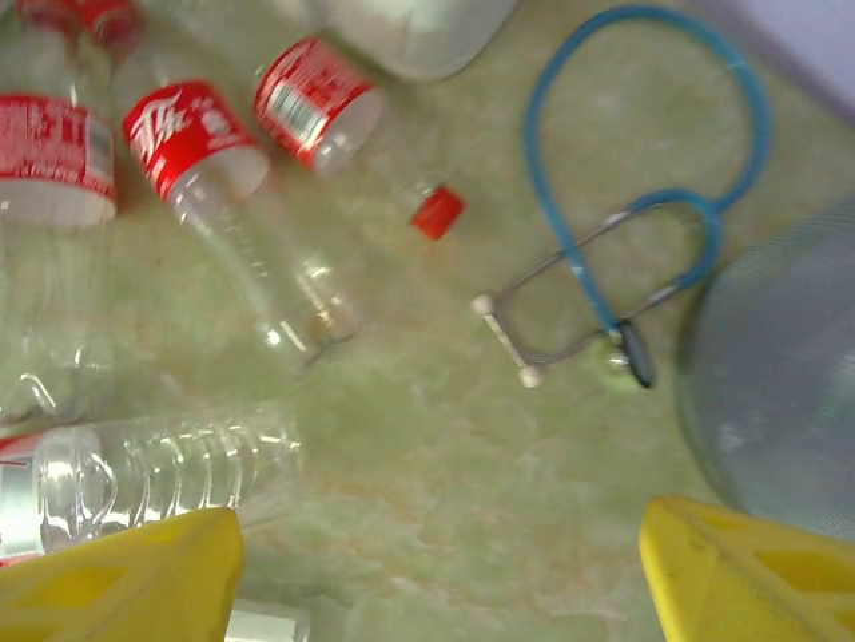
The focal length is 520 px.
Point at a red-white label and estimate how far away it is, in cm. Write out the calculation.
Pixel: (310, 86)
Edges: (274, 138), (339, 56)
Span in pixels = sqrt((339 - 274)^2 + (138 - 56)^2) = 105 px
Real span ≈ 5.7 cm
Distance = focal length * real span / span in pixels = 520 * 5.7 / 105 = 28.2 cm
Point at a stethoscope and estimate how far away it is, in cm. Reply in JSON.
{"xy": [631, 355], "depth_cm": 31.7}
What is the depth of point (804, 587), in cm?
7.1
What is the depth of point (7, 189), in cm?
25.3
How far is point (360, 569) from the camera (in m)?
0.295
